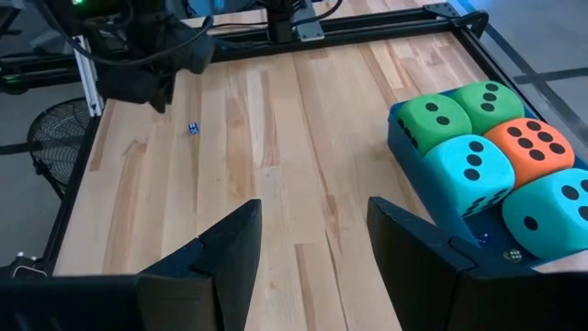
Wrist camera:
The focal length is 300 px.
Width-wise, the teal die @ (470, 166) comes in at 8.5 centimeters.
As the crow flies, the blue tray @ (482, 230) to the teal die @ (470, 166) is 9.4 centimeters.
